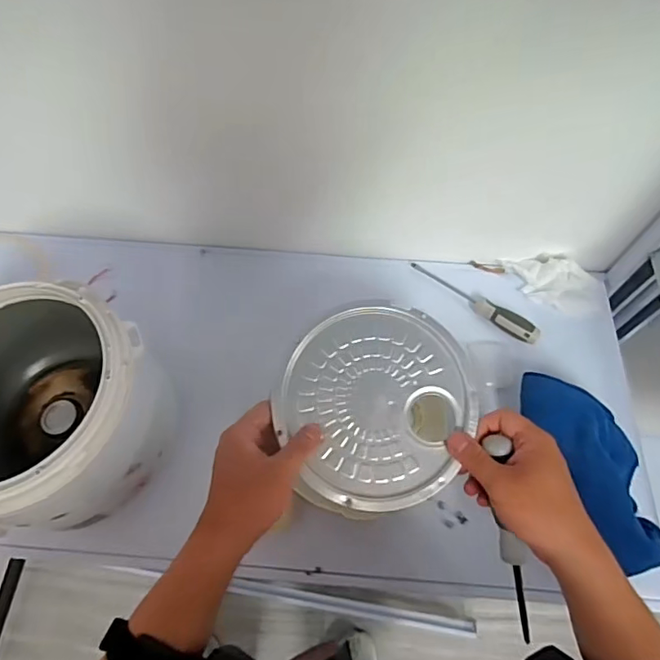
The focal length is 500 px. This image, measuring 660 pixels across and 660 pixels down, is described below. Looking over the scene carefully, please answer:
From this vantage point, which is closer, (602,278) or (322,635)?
(602,278)

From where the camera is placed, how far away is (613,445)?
1.855 feet

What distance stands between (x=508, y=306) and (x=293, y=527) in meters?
0.38

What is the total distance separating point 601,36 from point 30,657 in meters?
1.83

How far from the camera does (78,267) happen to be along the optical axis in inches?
26.84

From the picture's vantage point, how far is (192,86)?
0.62 metres

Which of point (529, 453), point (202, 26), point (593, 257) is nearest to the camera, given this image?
point (529, 453)

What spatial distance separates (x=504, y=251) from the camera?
705mm

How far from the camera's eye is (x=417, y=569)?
0.55m

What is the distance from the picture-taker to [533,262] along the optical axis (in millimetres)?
687

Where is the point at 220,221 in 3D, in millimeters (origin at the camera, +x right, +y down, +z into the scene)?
(-154, -153, 697)

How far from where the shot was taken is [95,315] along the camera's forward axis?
451 millimetres

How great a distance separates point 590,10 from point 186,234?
1.820ft

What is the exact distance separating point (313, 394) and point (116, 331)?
0.616 ft

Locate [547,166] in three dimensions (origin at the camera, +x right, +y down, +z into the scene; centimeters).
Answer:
(27.6, -20.8, 62.2)

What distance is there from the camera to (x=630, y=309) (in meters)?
0.74

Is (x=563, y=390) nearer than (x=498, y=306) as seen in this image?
Yes

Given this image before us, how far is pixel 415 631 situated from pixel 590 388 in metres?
0.96

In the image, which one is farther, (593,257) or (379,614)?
(379,614)

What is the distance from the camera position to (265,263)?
2.346 ft

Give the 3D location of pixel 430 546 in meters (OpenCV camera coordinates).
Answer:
(0.108, 0.228, 0.558)

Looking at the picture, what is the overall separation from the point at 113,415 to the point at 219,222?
35.2cm

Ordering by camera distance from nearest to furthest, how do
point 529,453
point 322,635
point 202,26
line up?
point 529,453 < point 202,26 < point 322,635
